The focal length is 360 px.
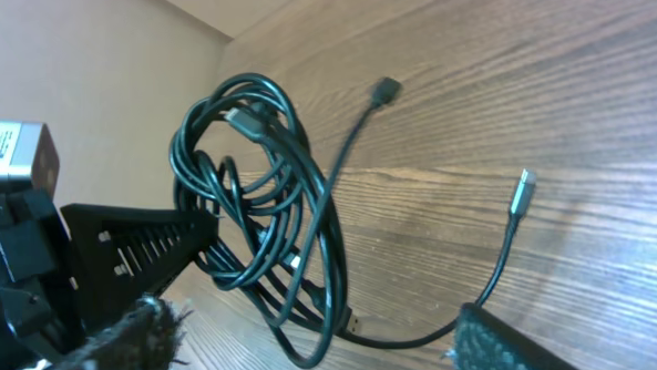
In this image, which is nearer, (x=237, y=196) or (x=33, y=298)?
(x=33, y=298)

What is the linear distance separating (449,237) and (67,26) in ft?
3.006

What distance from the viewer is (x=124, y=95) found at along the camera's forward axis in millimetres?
856

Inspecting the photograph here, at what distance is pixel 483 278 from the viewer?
30.6cm

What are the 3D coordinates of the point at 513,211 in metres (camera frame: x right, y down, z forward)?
(0.152, 0.021, 0.298)

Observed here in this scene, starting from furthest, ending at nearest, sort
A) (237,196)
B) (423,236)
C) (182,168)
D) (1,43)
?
(1,43)
(423,236)
(182,168)
(237,196)

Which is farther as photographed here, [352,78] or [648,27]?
[352,78]

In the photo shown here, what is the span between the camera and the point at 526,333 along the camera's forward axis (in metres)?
0.272

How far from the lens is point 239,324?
0.575m

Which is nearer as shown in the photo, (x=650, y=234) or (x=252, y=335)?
(x=650, y=234)

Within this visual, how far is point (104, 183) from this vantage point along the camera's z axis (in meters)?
0.835

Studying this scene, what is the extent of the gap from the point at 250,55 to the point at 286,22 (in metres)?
0.144

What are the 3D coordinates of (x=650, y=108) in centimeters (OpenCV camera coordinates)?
(22.3, -5.3, 25.2)

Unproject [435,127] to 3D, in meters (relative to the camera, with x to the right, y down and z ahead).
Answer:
(0.114, -0.061, 0.385)

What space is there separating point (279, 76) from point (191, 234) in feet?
1.769

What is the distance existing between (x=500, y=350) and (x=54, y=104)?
969 millimetres

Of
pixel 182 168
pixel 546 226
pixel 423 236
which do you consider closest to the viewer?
pixel 182 168

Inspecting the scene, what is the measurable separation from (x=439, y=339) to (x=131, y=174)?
0.818 metres

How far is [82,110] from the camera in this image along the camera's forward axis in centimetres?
80.4

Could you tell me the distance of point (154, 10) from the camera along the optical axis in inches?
34.88

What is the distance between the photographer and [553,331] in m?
0.259

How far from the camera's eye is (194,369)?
25.74 inches

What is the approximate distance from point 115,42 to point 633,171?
985 millimetres
